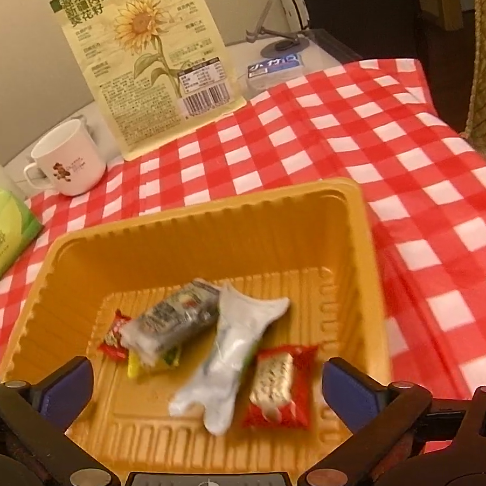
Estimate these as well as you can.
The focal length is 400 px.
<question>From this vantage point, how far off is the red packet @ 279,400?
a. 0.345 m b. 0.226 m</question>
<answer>b</answer>
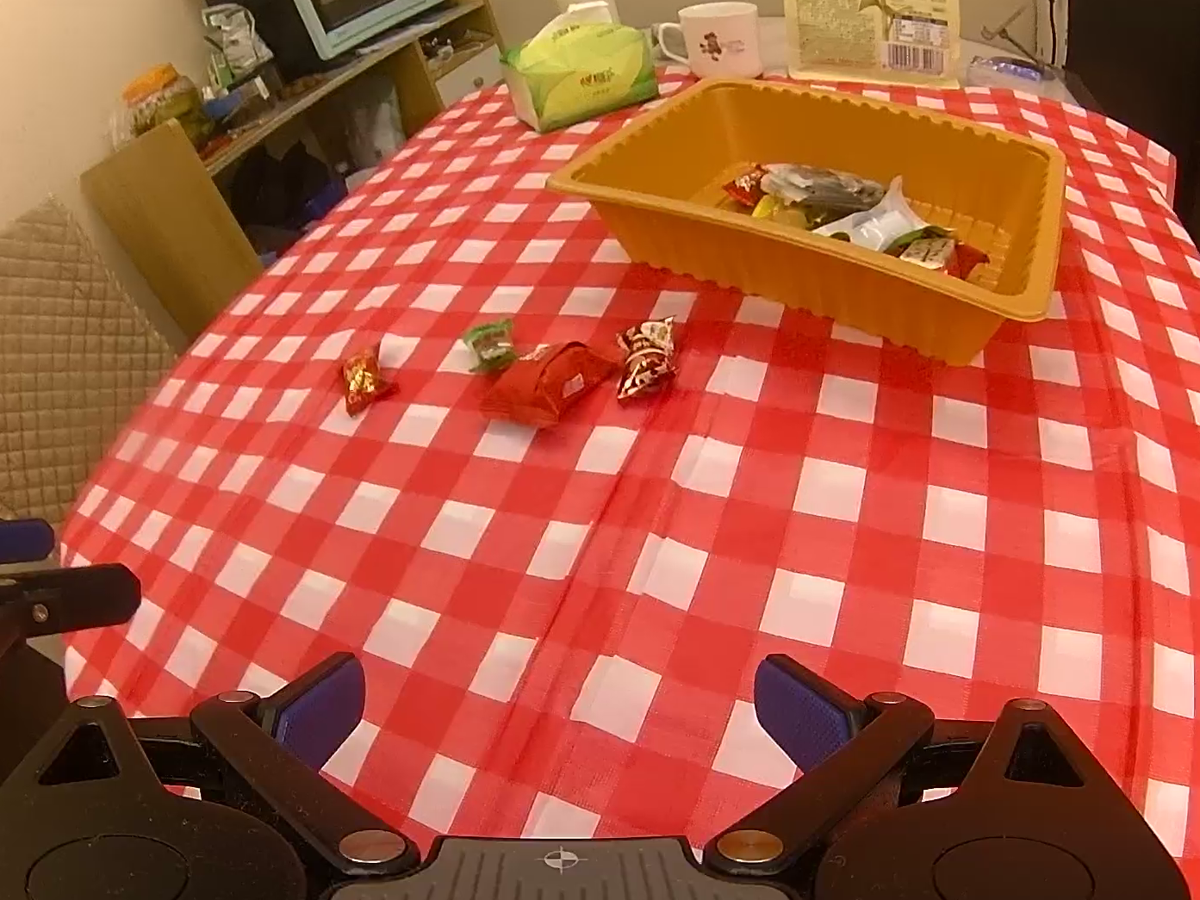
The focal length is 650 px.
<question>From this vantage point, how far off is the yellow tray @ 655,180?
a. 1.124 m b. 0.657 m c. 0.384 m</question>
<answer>c</answer>
